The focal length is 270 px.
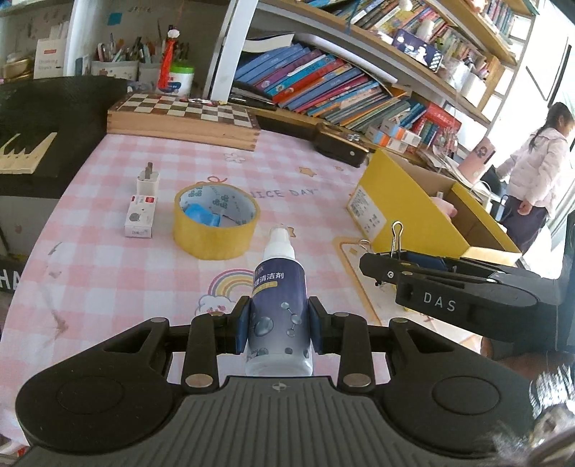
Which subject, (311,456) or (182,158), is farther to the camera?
(182,158)

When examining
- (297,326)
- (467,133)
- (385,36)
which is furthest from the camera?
(467,133)

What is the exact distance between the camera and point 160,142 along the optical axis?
0.42 metres

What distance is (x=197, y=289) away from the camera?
9.38 inches

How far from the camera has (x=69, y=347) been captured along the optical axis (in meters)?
0.15

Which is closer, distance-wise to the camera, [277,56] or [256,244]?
[256,244]

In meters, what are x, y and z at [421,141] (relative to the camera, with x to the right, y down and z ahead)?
(0.523, -0.354, 0.831)

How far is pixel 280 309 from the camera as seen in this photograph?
4.94 inches

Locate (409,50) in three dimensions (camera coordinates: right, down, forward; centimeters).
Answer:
(36.5, -52.3, 54.2)

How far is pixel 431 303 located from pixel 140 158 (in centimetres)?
41.2

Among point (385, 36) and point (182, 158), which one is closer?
point (182, 158)

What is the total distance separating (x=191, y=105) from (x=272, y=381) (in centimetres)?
53.8

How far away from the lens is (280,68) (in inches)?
23.20

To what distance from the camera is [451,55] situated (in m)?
0.53

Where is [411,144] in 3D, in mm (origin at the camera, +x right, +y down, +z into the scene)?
(438, -309, 763)

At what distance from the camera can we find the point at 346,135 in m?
0.59

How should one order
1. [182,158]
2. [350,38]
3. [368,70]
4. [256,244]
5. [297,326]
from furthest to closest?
[368,70] → [350,38] → [182,158] → [256,244] → [297,326]

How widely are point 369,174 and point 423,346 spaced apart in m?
0.36

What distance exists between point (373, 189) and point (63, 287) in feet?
1.35

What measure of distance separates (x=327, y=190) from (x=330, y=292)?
9.18 inches

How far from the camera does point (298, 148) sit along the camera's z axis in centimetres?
58.3

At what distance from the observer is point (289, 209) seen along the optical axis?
1.262 ft

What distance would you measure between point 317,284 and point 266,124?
0.50 metres
